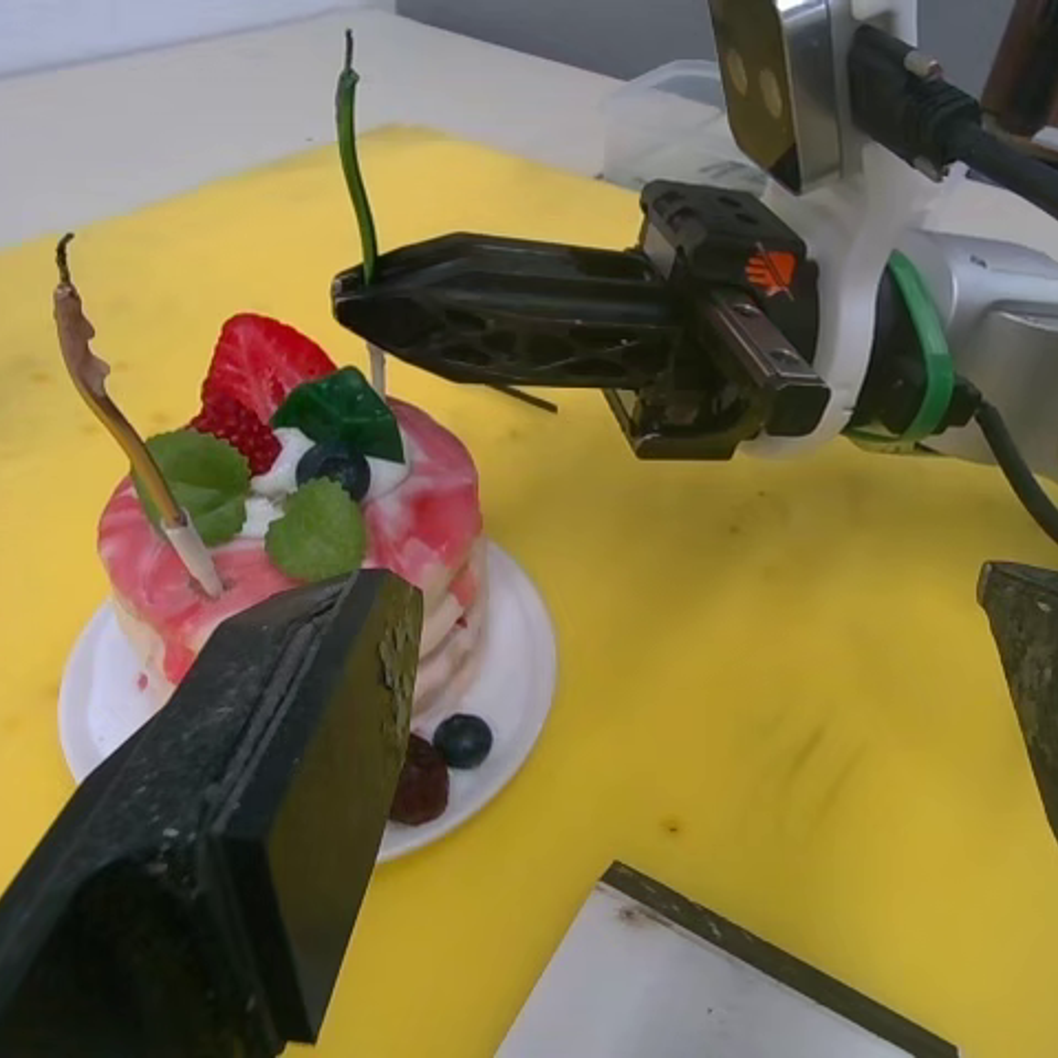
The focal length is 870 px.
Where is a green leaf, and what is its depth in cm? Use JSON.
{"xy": [316, 541], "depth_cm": 16.6}
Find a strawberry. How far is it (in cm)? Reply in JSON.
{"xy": [261, 358], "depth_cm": 18.9}
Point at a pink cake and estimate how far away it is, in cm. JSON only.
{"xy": [417, 505], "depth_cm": 19.0}
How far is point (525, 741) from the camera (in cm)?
21.3
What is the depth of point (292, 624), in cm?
7.5
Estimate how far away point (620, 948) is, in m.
0.182
